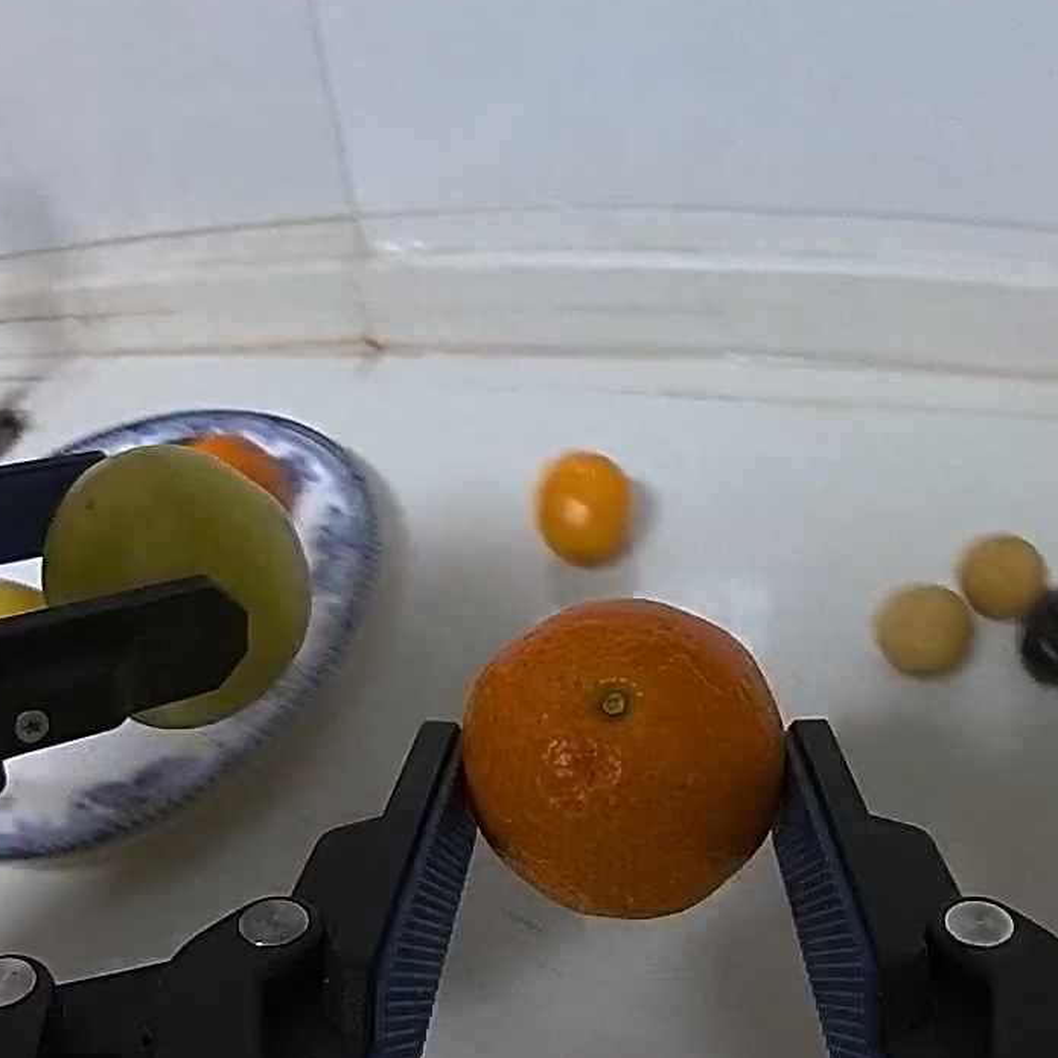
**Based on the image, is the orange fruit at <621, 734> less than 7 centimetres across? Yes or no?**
Yes.

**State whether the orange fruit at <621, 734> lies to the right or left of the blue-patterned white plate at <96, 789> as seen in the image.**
right

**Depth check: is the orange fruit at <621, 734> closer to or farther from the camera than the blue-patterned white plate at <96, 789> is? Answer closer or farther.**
closer

